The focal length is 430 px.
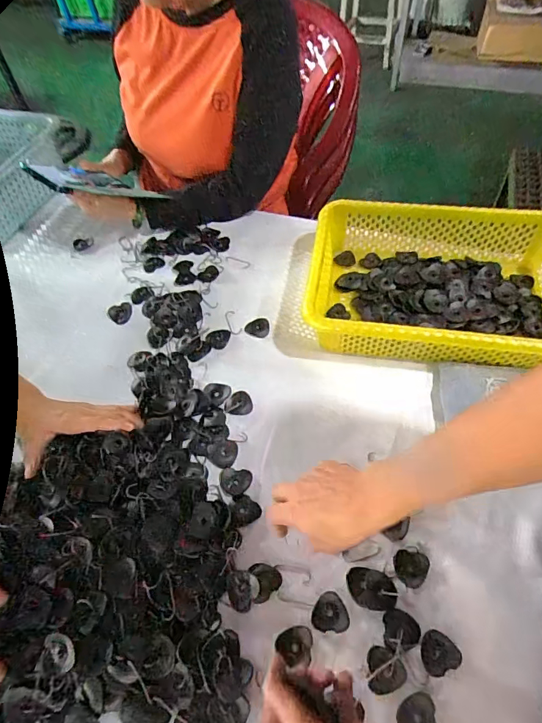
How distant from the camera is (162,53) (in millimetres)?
742

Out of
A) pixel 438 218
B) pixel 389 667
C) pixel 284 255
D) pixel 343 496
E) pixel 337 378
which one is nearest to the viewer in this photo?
pixel 343 496

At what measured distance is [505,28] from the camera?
2043mm

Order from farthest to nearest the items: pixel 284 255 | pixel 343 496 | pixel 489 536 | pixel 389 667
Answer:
pixel 284 255 → pixel 489 536 → pixel 389 667 → pixel 343 496

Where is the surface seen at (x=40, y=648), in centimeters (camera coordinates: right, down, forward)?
(-21.3, 26.5, 40.1)

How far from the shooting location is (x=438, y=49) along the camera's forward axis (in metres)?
2.194

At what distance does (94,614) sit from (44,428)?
21.0cm

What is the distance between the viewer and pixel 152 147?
2.815 feet

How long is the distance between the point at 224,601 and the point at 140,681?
9.7 cm

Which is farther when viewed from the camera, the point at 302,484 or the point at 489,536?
the point at 489,536

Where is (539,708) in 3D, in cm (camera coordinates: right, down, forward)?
(22.6, 29.2, 36.4)

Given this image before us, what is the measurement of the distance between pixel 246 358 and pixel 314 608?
1.049 feet

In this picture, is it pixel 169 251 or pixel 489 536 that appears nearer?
pixel 489 536

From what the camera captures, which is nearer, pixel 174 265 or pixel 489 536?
pixel 489 536

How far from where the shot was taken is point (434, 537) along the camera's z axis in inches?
18.12

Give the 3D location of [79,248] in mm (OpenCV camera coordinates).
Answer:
(-339, -201, 768)

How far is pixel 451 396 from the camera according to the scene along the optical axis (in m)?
0.536

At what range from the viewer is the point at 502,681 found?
379 mm

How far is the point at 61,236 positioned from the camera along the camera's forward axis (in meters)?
0.794

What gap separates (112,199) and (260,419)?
430mm

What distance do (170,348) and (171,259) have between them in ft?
0.630

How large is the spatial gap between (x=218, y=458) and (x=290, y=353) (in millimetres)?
180

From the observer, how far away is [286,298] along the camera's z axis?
2.202 feet
